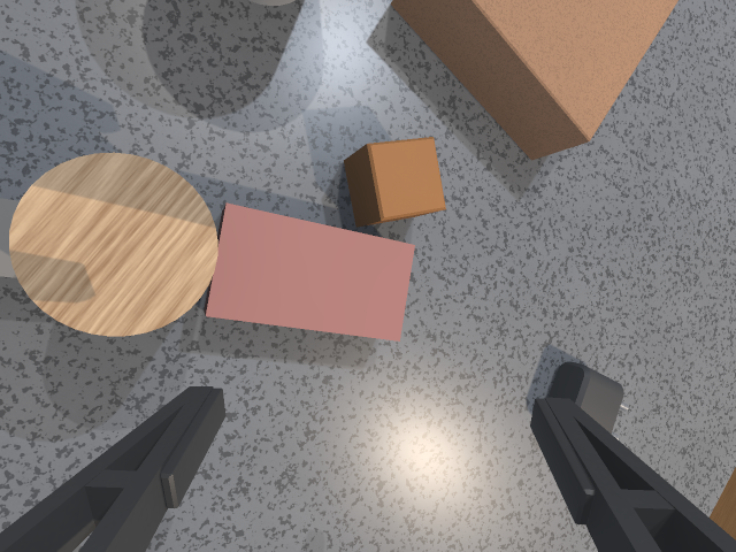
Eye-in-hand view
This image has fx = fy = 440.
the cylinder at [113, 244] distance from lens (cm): 11.7
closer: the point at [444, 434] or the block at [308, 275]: block at [308, 275]
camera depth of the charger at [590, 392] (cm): 24.0
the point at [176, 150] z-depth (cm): 18.3
